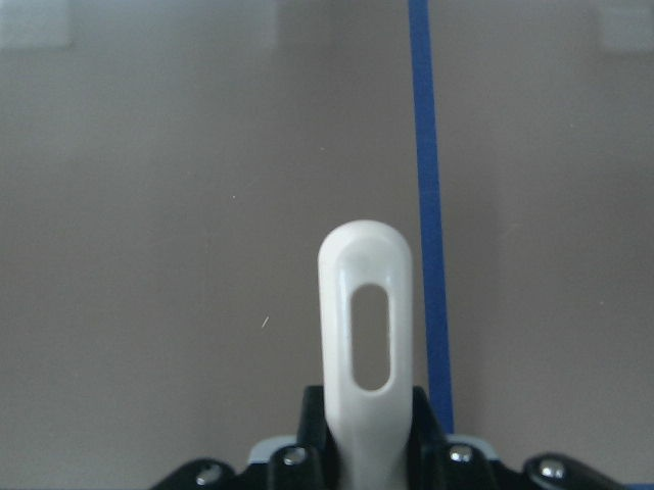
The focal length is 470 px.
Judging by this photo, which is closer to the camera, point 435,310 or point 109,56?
point 435,310

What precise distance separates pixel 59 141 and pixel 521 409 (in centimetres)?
24.5

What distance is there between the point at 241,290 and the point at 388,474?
4.27 inches

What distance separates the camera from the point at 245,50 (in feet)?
0.770

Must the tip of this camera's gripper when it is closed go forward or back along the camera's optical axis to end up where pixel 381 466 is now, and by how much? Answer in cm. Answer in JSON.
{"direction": "back", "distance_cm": 3.0}

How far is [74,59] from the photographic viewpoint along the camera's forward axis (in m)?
0.233

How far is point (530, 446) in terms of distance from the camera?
204 millimetres

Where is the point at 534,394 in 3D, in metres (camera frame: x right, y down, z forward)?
(0.090, 0.065, 0.207)

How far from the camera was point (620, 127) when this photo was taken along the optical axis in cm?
22.9

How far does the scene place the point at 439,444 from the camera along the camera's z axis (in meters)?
0.120

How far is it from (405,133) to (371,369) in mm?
111

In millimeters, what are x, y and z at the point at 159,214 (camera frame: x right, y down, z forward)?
(-78, -15, 220)

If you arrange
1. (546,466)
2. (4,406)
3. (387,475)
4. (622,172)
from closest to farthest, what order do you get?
1. (546,466)
2. (387,475)
3. (4,406)
4. (622,172)

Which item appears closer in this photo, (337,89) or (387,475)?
(387,475)

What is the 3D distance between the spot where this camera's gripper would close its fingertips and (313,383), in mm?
50

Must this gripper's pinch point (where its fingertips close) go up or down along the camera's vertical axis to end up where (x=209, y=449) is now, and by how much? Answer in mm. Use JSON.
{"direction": "down", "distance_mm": 29}

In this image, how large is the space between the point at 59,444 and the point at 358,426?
0.480 feet

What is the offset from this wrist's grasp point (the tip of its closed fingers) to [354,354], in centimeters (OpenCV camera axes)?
(-0.1, -1.0, 5.0)

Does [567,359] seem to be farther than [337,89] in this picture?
No

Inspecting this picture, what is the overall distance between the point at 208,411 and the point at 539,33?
0.240 m

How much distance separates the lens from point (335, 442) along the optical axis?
0.430 feet

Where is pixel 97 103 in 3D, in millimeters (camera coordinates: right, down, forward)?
(-112, -69, 229)

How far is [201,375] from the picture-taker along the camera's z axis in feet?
0.680

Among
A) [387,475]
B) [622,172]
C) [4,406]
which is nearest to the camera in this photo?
[387,475]

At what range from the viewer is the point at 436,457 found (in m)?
0.114

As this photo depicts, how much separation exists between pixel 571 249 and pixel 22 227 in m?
0.253

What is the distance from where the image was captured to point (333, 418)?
5.18 inches
